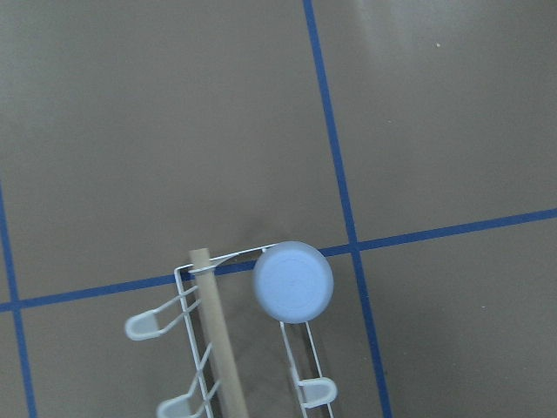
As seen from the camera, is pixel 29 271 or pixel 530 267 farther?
pixel 29 271

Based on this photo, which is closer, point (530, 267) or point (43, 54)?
point (530, 267)

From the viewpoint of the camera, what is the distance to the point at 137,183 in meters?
0.504

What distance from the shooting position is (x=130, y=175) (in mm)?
505

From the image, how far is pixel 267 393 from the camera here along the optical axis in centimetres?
47.8

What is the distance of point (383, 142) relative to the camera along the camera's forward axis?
19.30 inches

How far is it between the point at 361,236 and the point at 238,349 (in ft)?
0.658

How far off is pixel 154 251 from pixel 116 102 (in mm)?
195

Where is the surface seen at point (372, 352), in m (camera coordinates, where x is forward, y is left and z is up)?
(0.473, -0.110, -0.166)

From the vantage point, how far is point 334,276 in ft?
1.574

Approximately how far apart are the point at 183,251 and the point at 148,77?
0.734ft

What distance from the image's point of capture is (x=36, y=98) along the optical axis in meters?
0.518

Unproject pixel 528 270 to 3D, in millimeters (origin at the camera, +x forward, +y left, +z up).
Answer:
(471, -293, -70)

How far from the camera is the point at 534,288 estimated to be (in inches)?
18.49

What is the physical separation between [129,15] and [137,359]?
433 mm

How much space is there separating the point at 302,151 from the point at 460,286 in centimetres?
24.7

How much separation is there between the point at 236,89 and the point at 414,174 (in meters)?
0.243

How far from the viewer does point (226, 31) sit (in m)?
0.509

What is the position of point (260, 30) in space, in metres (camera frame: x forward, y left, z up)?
(0.507, 0.022, 0.227)

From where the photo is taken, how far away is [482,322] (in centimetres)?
47.1
